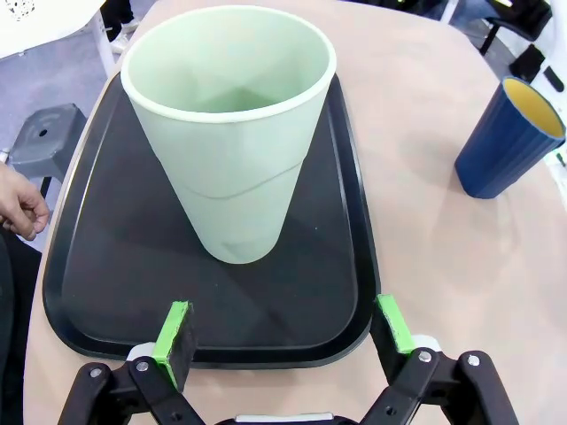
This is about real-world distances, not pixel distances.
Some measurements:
Quick check: how far is the point at (533, 350) from the point at (213, 259)?
=> 31.2 cm
So how far is the point at (191, 164) from the point at (366, 325)?
=> 16.4 cm
Distance from camera: which is greater, the point at (213, 259) or the point at (191, 164)?
=> the point at (213, 259)
Give the depth of the point at (533, 350) relative to the camera.
=> 22.2 cm
As seen in the photo, which lies farther from the camera: the point at (366, 325) or the point at (496, 219)?
=> the point at (496, 219)
